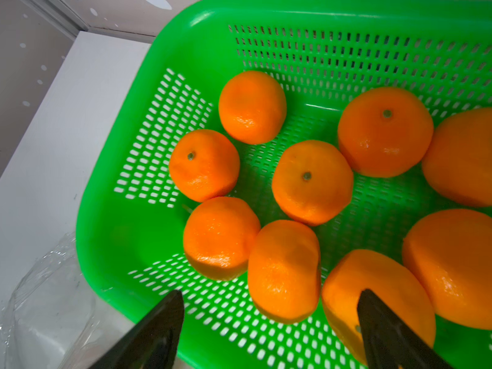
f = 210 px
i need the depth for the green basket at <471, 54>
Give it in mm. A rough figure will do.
Looks like 149 mm.
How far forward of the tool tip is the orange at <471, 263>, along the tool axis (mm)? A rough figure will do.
Around 36 mm forward.
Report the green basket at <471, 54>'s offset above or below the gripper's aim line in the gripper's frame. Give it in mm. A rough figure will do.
It's 98 mm up.
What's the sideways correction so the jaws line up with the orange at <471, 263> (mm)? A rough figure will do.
129 mm right, approximately.
